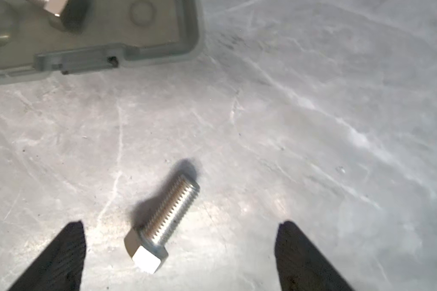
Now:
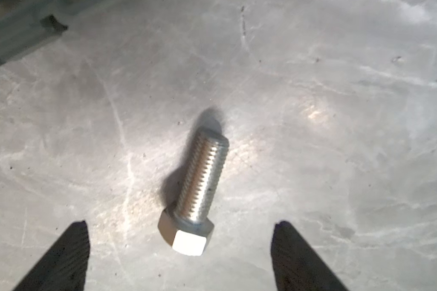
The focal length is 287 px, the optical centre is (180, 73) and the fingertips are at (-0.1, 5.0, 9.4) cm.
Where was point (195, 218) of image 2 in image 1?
[156, 241]
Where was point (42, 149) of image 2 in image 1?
[54, 144]
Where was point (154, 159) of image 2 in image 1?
[137, 183]
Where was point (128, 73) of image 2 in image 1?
[140, 109]
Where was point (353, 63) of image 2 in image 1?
[307, 161]
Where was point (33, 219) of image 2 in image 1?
[23, 200]
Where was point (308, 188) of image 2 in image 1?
[250, 251]
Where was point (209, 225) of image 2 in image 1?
[165, 253]
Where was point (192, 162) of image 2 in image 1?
[167, 195]
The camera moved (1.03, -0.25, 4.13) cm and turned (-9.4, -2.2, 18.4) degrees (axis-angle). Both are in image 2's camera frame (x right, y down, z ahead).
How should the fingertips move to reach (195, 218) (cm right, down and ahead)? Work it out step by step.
Same point in image 1: (156, 241)
Lens distortion: small
Without the rotation = (156, 241) rotated by (9.4, 2.2, -18.4) degrees = (211, 181)
Parallax in y = 181 - 218 = -37 px
Pixels from centre = 181 - 73 = 108 px
Depth = (focal length · move down - pixels from centre · move ahead) / parallax = (287 · (-0.25) - 108 · 4.13) / (-37) = (-71.75 - 446.04) / (-37) = -517.79 / (-37) = 14.0 cm
Right of the camera ≈ 0.7 cm
Down from the camera ≈ 6.6 cm
Offset = (right, down, depth) - fingertips = (0.7, 6.6, 14.0) - (-0.1, 5.0, 9.4) = (0.8, 1.6, 4.6) cm
Between the fingers? no
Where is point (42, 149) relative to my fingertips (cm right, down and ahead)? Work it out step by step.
Same point in image 1: (54, 144)
Lens distortion: small
Without the rotation = (54, 144) rotated by (9.4, 2.2, -18.4) degrees = (91, 128)
Parallax in x = 91 - 42 = 49 px
Pixels from centre = 91 - 180 = -89 px
Depth = (focal length · move right - pixels from centre · move ahead) / parallax = (287 · 1.03 - (-89) · 4.13) / 49 = (295.61 - (-367.57)) / 49 = 663.18 / 49 = 13.5 cm
Right of the camera ≈ -6.5 cm
Down from the camera ≈ 3.4 cm
Offset = (right, down, depth) - fingertips = (-6.5, 3.4, 13.5) - (-0.1, 5.0, 9.4) = (-6.4, -1.6, 4.1) cm
Between the fingers? no
